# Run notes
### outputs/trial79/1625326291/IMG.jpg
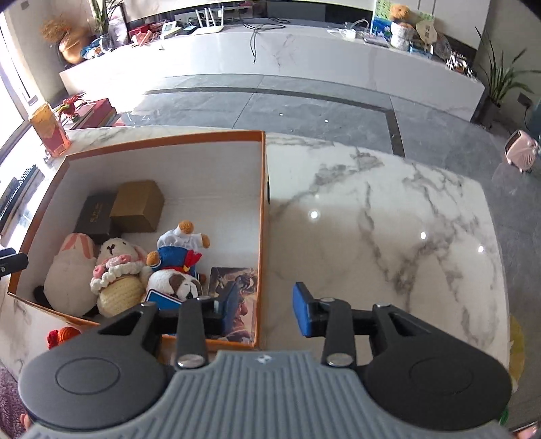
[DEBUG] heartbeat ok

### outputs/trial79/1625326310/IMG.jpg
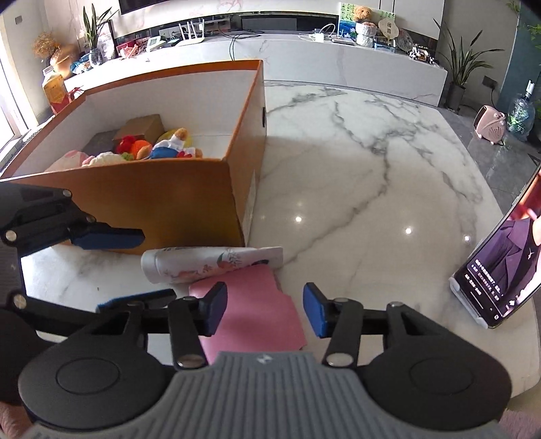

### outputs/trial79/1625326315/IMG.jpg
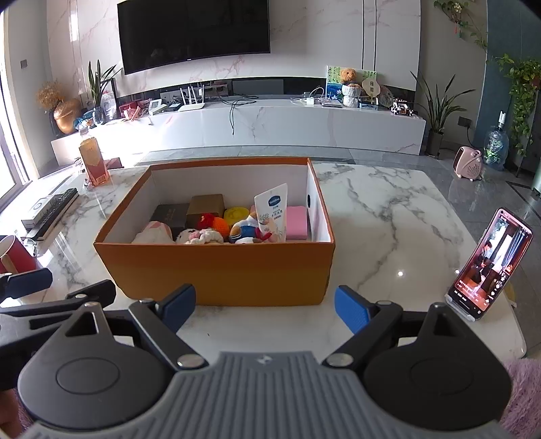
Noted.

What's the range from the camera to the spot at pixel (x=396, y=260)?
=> 38.0 centimetres.
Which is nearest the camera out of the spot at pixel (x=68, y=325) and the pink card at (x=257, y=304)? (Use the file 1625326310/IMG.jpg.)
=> The spot at pixel (x=68, y=325).
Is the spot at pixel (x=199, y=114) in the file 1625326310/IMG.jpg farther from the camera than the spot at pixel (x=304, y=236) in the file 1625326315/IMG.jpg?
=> No.
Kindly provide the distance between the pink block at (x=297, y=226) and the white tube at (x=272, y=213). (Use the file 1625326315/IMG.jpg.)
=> 8.0 centimetres.
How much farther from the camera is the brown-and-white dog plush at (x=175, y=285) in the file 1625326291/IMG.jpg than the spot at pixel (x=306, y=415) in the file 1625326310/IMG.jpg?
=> 19.1 centimetres.
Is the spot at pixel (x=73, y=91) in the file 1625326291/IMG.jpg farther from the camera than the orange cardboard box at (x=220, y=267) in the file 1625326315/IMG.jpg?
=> Yes.
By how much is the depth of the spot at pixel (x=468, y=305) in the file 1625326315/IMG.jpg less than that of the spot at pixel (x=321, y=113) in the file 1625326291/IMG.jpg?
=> 85.2 centimetres.
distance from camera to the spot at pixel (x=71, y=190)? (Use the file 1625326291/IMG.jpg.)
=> 28.6 centimetres.
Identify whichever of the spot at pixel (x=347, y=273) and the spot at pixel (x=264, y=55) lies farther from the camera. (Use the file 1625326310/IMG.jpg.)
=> The spot at pixel (x=264, y=55).
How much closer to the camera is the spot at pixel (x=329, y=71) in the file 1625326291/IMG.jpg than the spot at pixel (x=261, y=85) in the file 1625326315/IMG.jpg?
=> 51.2 centimetres.
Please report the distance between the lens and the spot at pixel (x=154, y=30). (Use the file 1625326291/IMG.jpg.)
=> 129.5 centimetres.
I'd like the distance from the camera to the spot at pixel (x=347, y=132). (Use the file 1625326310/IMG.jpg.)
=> 35.5 centimetres.
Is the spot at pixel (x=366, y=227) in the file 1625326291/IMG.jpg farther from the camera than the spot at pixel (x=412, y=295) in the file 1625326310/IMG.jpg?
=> Yes.
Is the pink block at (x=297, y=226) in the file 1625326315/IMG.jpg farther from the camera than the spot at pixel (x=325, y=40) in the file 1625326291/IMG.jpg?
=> No.
